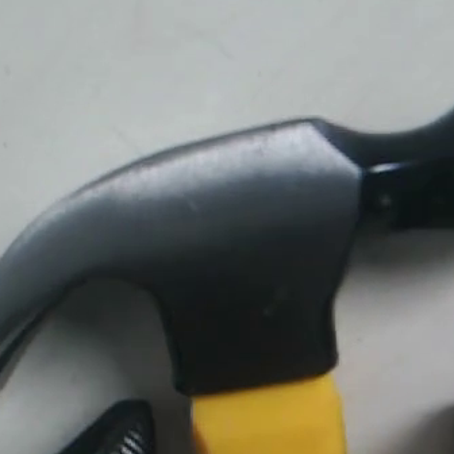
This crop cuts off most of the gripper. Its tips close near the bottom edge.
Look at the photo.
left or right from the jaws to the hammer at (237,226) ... Left.
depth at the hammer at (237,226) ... 3.7 inches.
